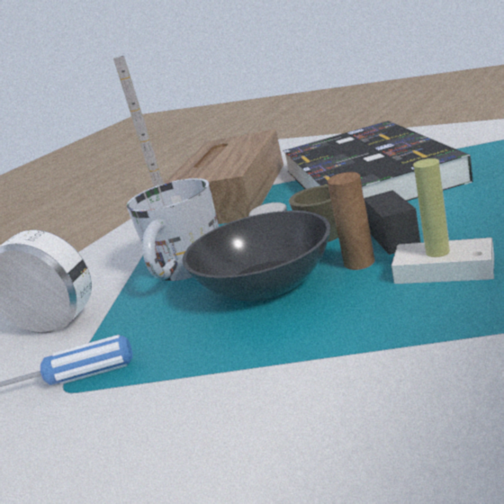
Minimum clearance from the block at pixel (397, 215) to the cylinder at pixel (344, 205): 13 millimeters
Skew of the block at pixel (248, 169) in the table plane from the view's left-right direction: 77 deg
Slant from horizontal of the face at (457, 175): 90 deg
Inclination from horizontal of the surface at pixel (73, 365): 67 deg
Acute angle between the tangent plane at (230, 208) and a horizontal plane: 90 deg
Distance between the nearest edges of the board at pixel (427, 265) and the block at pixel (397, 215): 18 millimeters
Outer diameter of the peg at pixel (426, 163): 17 millimeters
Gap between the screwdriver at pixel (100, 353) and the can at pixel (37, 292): 59 millimeters
